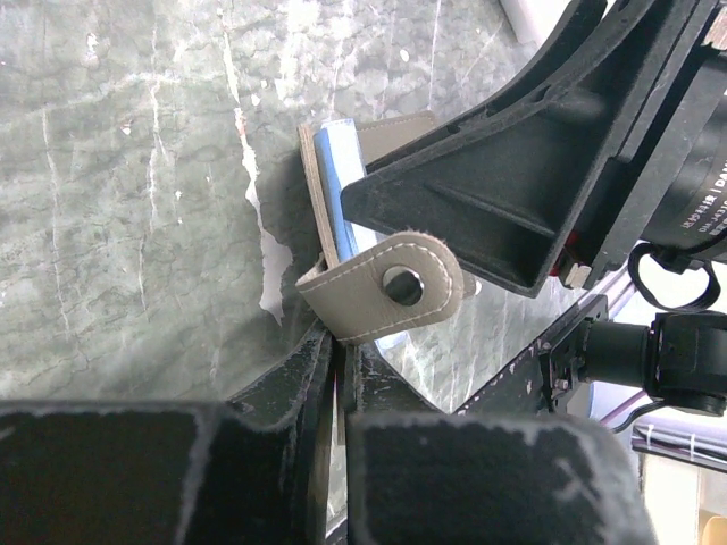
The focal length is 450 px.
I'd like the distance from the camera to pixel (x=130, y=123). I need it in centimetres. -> Approx. 14.3 cm
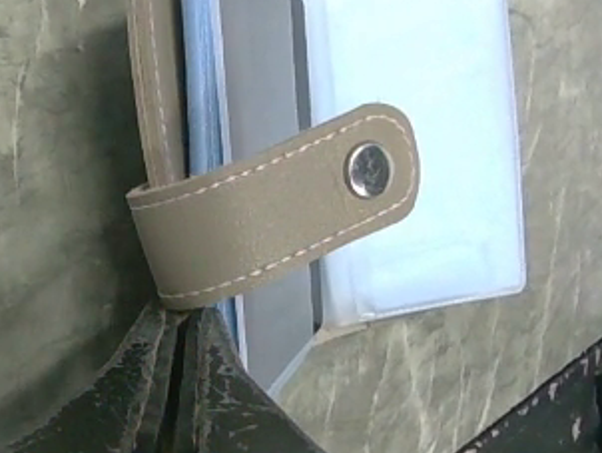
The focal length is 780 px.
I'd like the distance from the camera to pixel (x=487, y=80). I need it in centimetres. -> Approx. 21.9 cm
